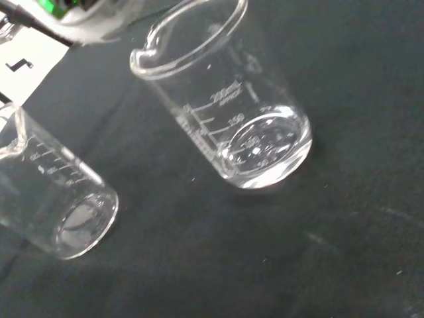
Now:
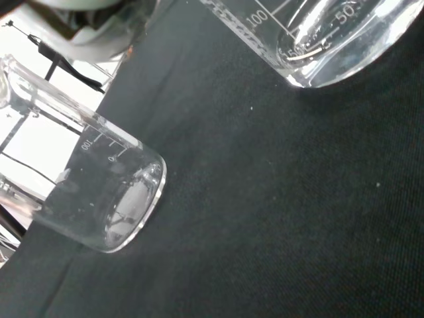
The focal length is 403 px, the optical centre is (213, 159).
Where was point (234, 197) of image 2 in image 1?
[178, 242]
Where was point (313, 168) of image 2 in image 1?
[232, 239]
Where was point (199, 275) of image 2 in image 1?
[150, 291]
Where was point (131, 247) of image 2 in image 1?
[85, 258]
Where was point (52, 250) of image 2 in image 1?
out of view
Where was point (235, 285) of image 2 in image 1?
[177, 301]
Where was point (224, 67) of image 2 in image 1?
[171, 132]
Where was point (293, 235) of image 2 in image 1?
[216, 277]
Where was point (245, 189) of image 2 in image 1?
[186, 239]
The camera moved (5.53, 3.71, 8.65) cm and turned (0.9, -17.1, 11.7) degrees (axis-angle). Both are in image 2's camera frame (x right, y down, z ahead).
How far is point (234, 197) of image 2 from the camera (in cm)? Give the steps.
Match in image 1: (178, 242)
Lens distortion: small
With the camera's turn undone = (178, 242) rotated by (-0.9, 17.1, -11.7) degrees = (318, 244)
Shift in x = 318 - 234 = 84 px
Pixels from centre = 318 - 213 = 105 px
Depth = (focal length * move right - pixels from centre * move ahead) / shift = (403 * 5.53 - 105 * 8.65) / 84 = (2228.59 - 908.25) / 84 = 1320.34 / 84 = 15.7 cm
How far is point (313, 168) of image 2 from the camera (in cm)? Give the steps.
Match in image 1: (232, 239)
Lens distortion: small
With the camera's turn undone = (232, 239) rotated by (-0.9, 17.1, -11.7) degrees = (376, 232)
Shift in y = 232 - 168 = 64 px
Pixels from centre = 232 - 159 = 73 px
Depth = (focal length * move down - pixels from centre * move ahead) / shift = (403 * 3.71 - 73 * 8.65) / 64 = (1495.13 - 631.45) / 64 = 863.68 / 64 = 13.5 cm
